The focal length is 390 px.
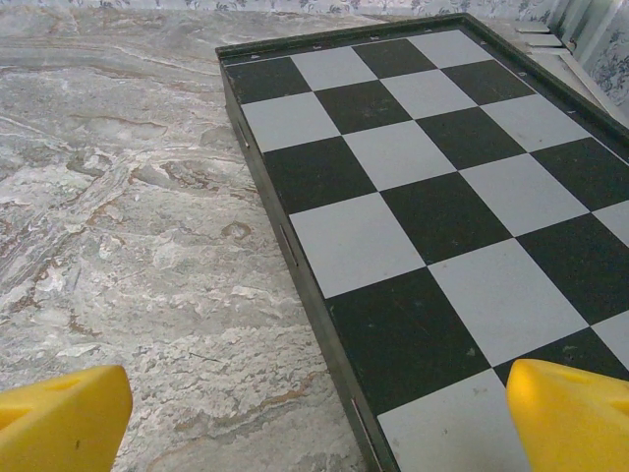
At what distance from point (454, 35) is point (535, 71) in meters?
0.059

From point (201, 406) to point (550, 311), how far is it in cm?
13.1

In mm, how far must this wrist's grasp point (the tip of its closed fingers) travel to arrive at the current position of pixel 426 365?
41

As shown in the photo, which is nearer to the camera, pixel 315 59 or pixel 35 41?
pixel 315 59

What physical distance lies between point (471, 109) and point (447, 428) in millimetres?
161

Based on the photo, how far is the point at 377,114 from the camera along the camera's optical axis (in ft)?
0.642

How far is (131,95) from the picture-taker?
0.882 ft

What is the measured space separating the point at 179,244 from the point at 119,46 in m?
0.218

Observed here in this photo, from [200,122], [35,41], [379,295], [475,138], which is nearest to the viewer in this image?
[379,295]

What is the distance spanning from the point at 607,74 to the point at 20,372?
1.734 ft

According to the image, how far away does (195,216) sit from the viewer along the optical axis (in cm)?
20.4

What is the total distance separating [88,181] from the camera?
0.710 ft

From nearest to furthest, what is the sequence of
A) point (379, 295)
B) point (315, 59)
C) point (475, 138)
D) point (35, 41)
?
point (379, 295), point (475, 138), point (315, 59), point (35, 41)

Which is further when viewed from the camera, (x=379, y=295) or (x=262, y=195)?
(x=262, y=195)

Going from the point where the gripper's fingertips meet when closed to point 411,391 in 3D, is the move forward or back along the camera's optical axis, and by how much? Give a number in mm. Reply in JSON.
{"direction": "forward", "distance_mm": 19}

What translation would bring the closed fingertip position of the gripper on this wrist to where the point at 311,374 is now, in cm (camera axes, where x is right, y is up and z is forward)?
(-0.3, -2.0, 6.1)

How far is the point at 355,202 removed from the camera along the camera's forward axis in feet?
0.519

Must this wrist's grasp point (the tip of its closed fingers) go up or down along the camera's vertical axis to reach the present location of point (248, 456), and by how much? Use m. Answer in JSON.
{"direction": "down", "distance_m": 0.043}

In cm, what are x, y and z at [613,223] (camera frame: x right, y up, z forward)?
(12.3, 0.5, 15.7)

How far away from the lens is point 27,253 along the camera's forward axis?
0.612ft

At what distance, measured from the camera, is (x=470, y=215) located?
6.14 inches

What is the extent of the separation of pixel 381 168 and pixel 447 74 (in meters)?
0.096

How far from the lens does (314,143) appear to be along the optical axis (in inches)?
7.08

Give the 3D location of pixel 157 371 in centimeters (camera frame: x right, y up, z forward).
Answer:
(-6.4, -5.4, 15.4)

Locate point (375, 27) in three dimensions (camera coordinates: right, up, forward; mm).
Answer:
(39, 137, 249)

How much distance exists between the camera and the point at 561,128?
195mm

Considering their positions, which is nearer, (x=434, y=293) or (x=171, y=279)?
(x=434, y=293)
